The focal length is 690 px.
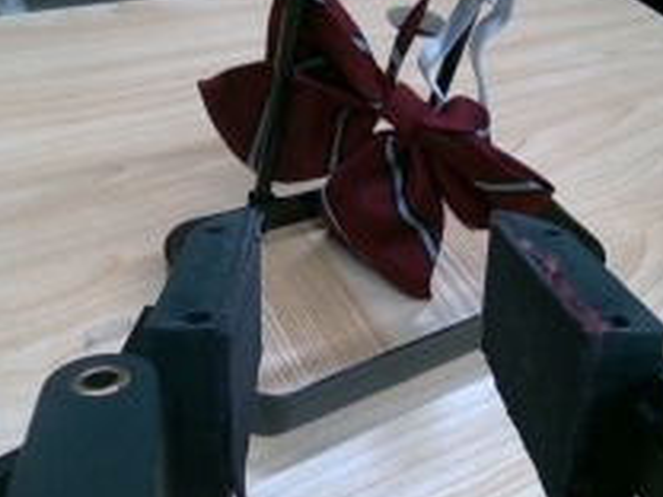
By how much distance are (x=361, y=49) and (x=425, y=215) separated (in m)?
0.077

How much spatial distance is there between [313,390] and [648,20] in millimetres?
527

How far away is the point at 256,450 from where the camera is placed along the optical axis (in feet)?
0.886

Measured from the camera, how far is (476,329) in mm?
304

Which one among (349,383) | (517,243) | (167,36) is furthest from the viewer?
(167,36)

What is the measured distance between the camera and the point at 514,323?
94 millimetres

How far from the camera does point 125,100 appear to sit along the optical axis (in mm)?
409

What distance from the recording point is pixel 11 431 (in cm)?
25.7

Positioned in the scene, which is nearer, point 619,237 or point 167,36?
point 619,237

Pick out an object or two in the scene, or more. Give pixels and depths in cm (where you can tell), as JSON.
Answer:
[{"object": "rack", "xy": [291, 39], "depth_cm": 26.1}, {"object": "bow tie", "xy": [384, 167]}]

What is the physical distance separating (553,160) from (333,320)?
211 mm

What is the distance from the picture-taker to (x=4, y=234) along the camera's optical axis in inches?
12.69

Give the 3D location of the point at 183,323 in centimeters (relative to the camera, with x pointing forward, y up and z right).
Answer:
(7.4, -0.8, -1.6)

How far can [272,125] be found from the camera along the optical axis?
11.48 inches

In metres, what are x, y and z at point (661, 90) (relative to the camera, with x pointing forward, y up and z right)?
(0.531, 0.120, 0.251)

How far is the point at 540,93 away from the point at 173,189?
0.920ft

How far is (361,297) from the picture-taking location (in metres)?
0.322

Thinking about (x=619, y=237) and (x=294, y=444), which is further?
(x=619, y=237)
